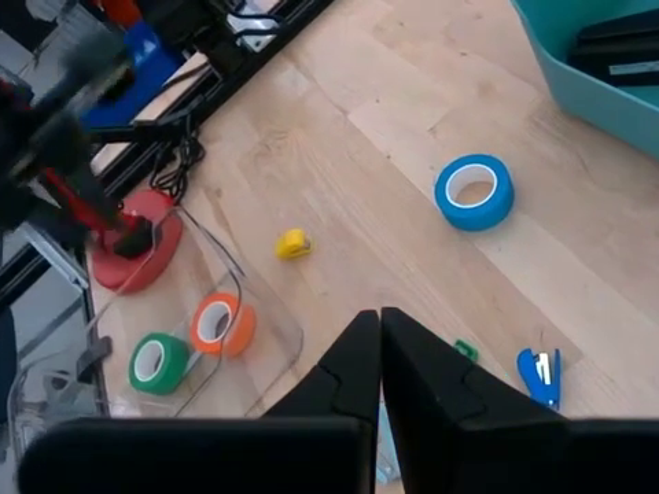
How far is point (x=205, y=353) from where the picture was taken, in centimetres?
43.2
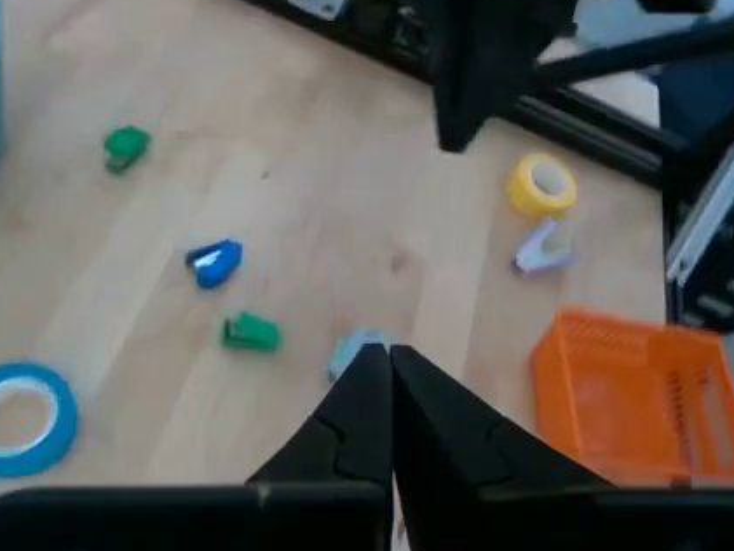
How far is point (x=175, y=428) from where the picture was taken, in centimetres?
34.9
